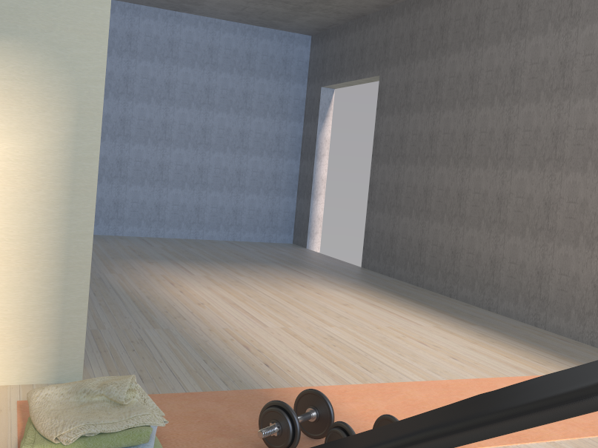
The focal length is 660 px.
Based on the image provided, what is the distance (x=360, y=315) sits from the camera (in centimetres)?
460

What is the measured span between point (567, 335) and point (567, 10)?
2.26 m

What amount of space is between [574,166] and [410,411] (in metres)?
2.53

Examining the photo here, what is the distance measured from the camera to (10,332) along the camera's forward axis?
8.51 ft

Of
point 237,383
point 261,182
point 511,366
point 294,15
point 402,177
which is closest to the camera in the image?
point 237,383

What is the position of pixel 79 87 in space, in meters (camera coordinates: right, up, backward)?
(-0.88, 0.55, -2.60)

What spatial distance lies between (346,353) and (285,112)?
5477 mm

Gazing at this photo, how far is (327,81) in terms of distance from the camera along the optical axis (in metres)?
8.08

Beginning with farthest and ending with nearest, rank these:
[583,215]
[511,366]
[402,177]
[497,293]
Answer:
[402,177], [497,293], [583,215], [511,366]

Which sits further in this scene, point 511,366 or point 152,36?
point 152,36

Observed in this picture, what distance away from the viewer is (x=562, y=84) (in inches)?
182

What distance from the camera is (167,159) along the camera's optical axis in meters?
8.02

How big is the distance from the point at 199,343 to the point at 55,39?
171cm

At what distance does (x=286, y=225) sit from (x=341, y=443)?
7.26 meters

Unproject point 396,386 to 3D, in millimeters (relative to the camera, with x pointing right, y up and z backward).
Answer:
(447, -751, -3062)

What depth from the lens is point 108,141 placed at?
772 cm

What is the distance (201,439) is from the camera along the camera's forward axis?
2273mm

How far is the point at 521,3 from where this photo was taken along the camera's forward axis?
16.5 feet

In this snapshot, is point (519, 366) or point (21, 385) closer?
point (21, 385)

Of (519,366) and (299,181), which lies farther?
(299,181)

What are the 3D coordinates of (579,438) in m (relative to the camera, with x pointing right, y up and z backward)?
(1.11, -0.84, -2.64)

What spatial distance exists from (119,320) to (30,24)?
1.87m

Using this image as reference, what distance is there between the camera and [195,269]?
5.92 m
